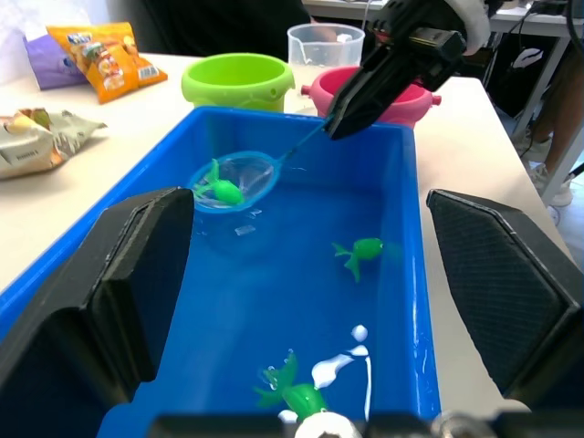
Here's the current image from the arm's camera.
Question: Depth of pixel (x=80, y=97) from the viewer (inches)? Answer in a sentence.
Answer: The camera is 22.5 in from pixel (x=80, y=97).

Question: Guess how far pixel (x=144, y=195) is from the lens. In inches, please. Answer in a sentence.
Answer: Pixel (x=144, y=195) sits about 3.2 in away.

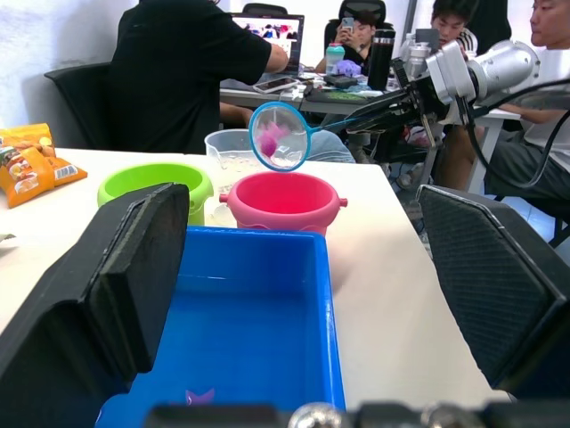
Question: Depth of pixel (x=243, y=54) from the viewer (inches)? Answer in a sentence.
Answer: The camera is 37.9 in from pixel (x=243, y=54).

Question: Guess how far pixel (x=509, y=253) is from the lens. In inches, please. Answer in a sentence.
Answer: Pixel (x=509, y=253) sits about 2.5 in away.

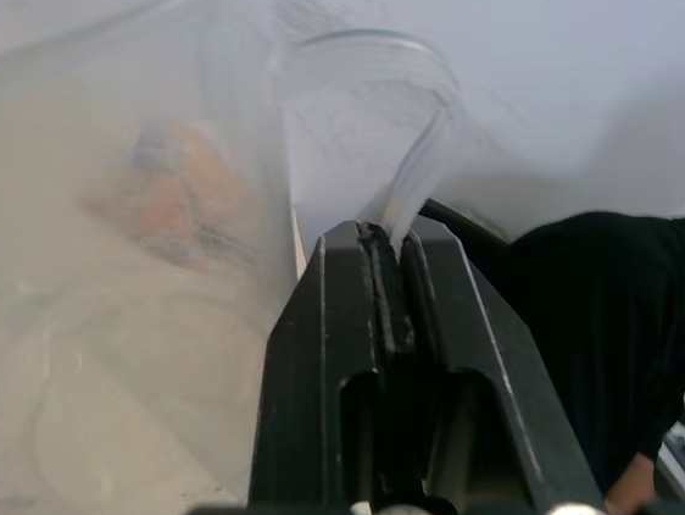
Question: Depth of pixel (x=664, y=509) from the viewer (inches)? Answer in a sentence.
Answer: The camera is 2.1 in from pixel (x=664, y=509).

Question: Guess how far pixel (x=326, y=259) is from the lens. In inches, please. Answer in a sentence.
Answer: Pixel (x=326, y=259) sits about 2.7 in away.

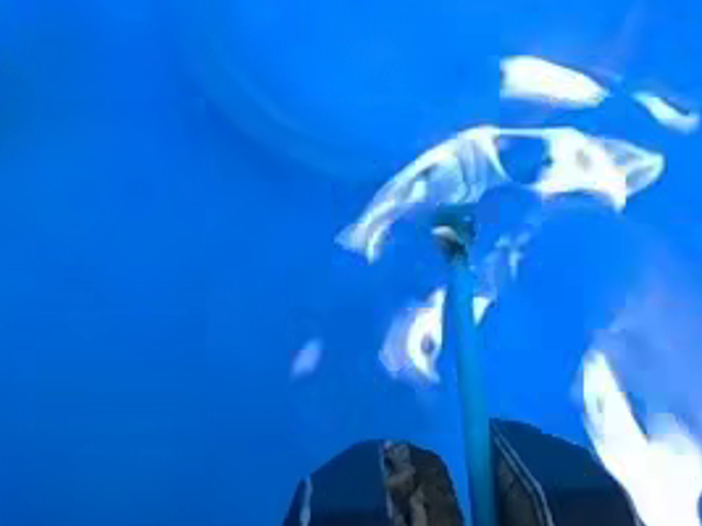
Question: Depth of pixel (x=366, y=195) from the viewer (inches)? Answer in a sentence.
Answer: The camera is 5.4 in from pixel (x=366, y=195).

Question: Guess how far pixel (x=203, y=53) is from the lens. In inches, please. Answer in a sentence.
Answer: Pixel (x=203, y=53) sits about 5.8 in away.

